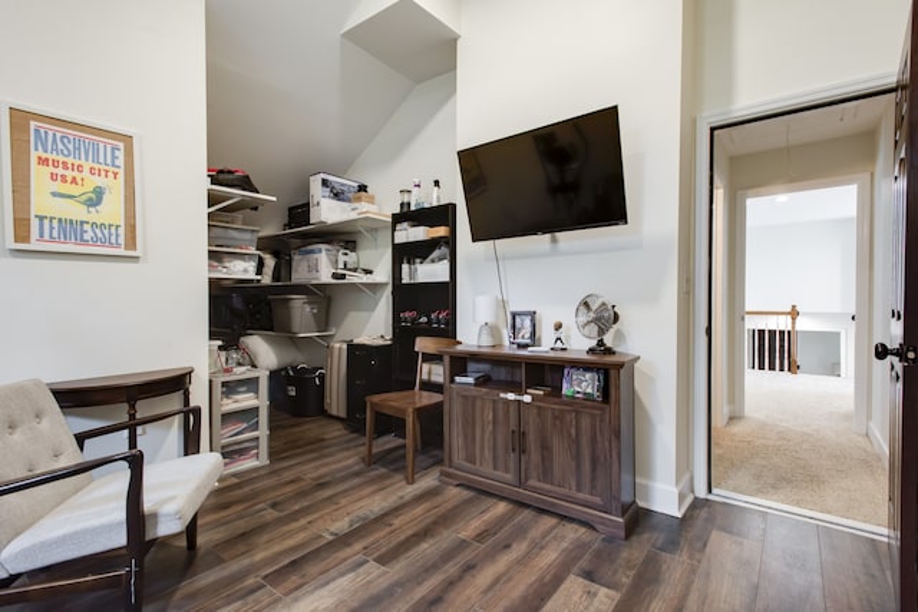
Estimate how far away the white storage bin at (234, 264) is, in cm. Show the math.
Opposite edges: (208, 262), (258, 266)
True span ≈ 34.8 cm
Apparent span = √((258 − 208)² + (266 − 262)²) = 50 px
Focal length ≈ 420 px
Depth = focal length × true span ÷ apparent span = 420 × 34.8 ÷ 50 = 292.3 cm
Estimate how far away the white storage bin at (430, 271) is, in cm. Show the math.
Opposite edges: (414, 273), (449, 271)
True span ≈ 27.0 cm
Apparent span = √((449 − 414)² + (273 − 271)²) = 35 px
Depth = focal length × true span ÷ apparent span = 420 × 27.0 ÷ 35 = 324.0 cm
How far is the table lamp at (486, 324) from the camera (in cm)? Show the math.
Opposite edges: (486, 295), (487, 347)
True span ≈ 33.2 cm
Apparent span = √((487 − 486)² + (347 − 295)²) = 52 px
Depth = focal length × true span ÷ apparent span = 420 × 33.2 ÷ 52 = 268.2 cm
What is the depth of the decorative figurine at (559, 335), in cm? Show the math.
Opposite edges: (561, 321), (558, 350)
True span ≈ 17.1 cm
Apparent span = √((561 − 558)² + (350 − 321)²) = 29 px
Depth = focal length × true span ÷ apparent span = 420 × 17.1 ÷ 29 = 247.7 cm
